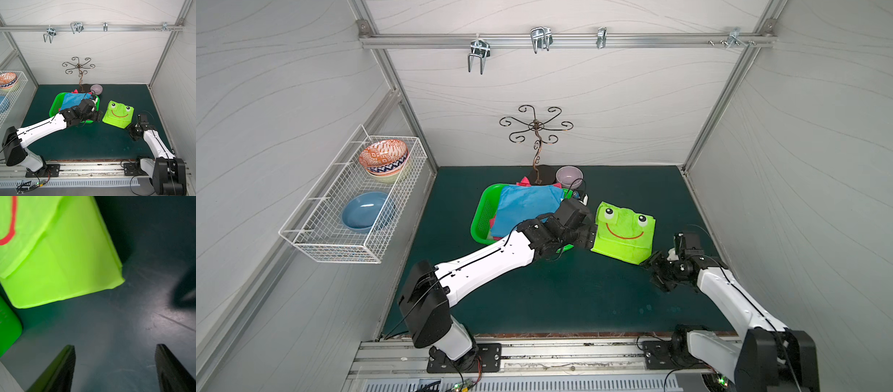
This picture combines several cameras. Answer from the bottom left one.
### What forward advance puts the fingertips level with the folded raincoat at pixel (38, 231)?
Around 6.6 centimeters

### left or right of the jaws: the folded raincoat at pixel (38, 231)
Left

